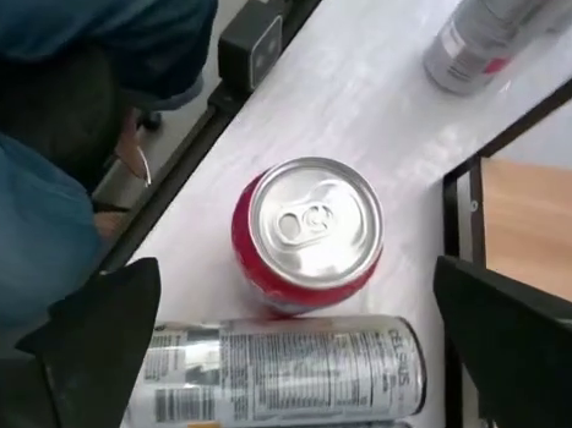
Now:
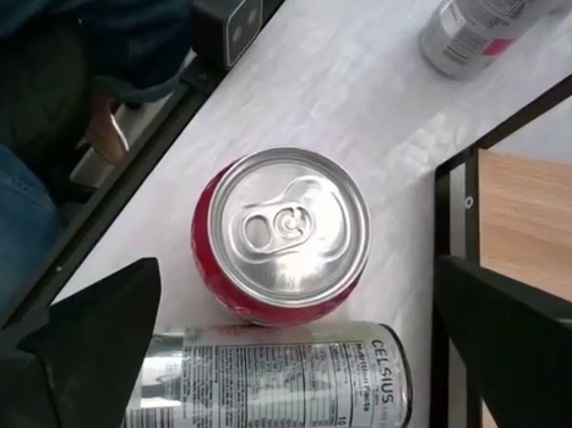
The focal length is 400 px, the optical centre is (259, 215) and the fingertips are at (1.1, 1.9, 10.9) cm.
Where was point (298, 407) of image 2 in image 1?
[323, 388]
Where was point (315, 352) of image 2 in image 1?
[337, 340]
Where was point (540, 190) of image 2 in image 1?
[540, 193]
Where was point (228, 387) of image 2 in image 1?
[261, 370]
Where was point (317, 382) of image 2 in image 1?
[340, 365]
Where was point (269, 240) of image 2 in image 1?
[299, 234]
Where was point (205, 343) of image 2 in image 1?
[239, 332]
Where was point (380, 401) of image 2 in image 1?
[397, 383]
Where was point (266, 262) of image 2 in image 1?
[296, 251]
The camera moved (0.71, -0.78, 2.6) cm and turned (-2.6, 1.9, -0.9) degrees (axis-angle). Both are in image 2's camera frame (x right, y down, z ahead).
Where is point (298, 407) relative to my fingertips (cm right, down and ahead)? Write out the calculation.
Same point in image 1: (323, 388)
Lens distortion: small
With the camera's turn undone = (323, 388) rotated by (2.6, -1.9, 0.9) degrees = (306, 367)
Shift in y = 367 - 407 = -40 px
Pixels from centre = 367 - 215 = 152 px
Depth = (focal length * move down - pixels from centre * move ahead) / shift = (400 * (-0.78) - 152 * 2.6) / (-40) = (-312 - 395.2) / (-40) = -707.2 / (-40) = 17.7 cm
Right of the camera = (x - centre x) * depth / focal length = (298 - 259) * 17.7 / 400 = 1.7 cm
Down from the camera = (y - centre y) * depth / focal length = (407 - 215) * 17.7 / 400 = 8.5 cm
From the fingertips = (right, down, depth) - fingertips = (1.7, 8.5, 17.7) - (1.1, 1.9, 10.9) = (0.6, 6.6, 6.8) cm
Between the fingers? no
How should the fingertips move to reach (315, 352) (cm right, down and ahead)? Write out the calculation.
Same point in image 1: (337, 340)
Lens distortion: small
With the camera's turn undone = (337, 340) rotated by (2.6, -1.9, 0.9) degrees = (321, 321)
Shift in y = 321 - 352 = -31 px
Pixels from centre = 321 - 215 = 106 px
Depth = (focal length * move down - pixels from centre * move ahead) / shift = (400 * (-0.78) - 106 * 2.6) / (-31) = (-312 - 275.6) / (-31) = -587.6 / (-31) = 19.0 cm
Right of the camera = (x - centre x) * depth / focal length = (315 - 259) * 19.0 / 400 = 2.7 cm
Down from the camera = (y - centre y) * depth / focal length = (352 - 215) * 19.0 / 400 = 6.5 cm
From the fingertips = (right, down, depth) - fingertips = (2.7, 6.5, 19.0) - (1.1, 1.9, 10.9) = (1.6, 4.6, 8.1) cm
Between the fingers? no
